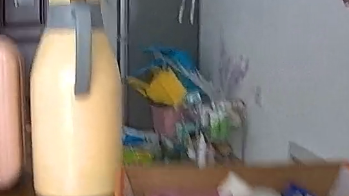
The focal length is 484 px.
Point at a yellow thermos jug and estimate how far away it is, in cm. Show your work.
Location: (75, 107)
Endpoints: (29, 97), (121, 94)
Size in the image = √((121 − 29)² + (97 − 94)²) = 92 px
Physical size ≈ 13.7 cm
Depth = focal length × physical size ÷ size in the image = 484 × 13.7 ÷ 92 = 72.1 cm
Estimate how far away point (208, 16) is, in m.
3.100
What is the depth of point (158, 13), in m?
3.304
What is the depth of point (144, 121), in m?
3.399
